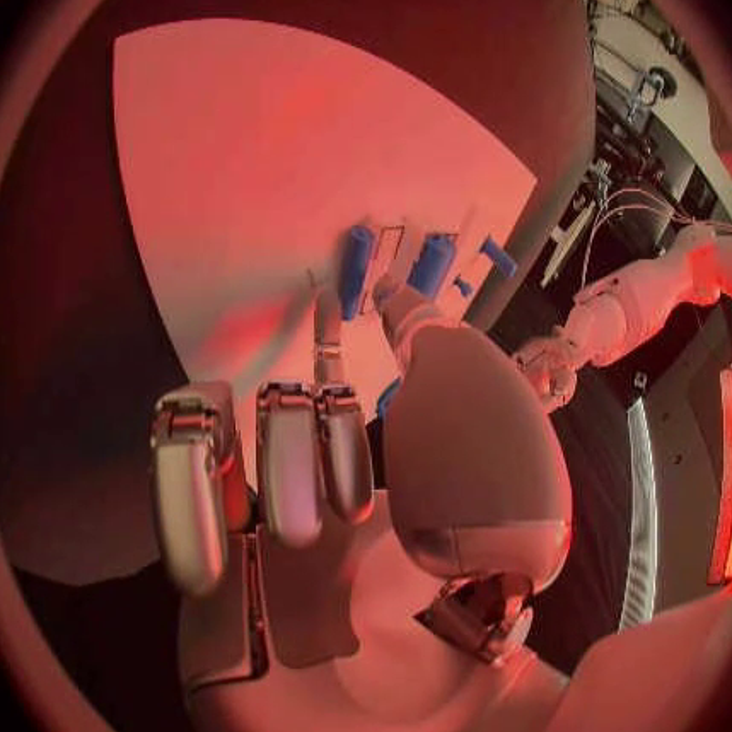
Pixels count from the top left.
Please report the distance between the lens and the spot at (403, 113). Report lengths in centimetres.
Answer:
I'd say 8.8cm.
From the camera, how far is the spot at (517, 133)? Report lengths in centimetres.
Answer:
The spot at (517, 133) sits about 14.2cm away.
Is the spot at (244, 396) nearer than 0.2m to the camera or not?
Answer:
Yes
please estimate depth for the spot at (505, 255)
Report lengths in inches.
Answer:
Depth: 8.3in.
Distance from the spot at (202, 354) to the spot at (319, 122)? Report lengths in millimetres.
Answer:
About 108mm.
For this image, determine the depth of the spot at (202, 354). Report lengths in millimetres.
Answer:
That's 106mm.
